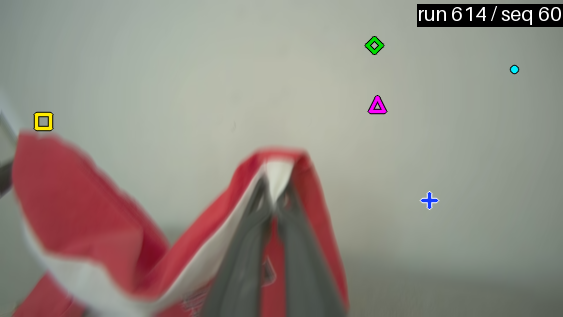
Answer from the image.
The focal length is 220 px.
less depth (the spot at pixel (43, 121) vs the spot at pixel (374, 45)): the spot at pixel (374, 45)
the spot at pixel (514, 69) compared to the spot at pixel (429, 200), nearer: the spot at pixel (514, 69)
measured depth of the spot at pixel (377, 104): 32.8 centimetres
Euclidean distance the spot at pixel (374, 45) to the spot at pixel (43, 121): 84.0 centimetres
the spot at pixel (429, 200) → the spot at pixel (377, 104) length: 18.1 centimetres
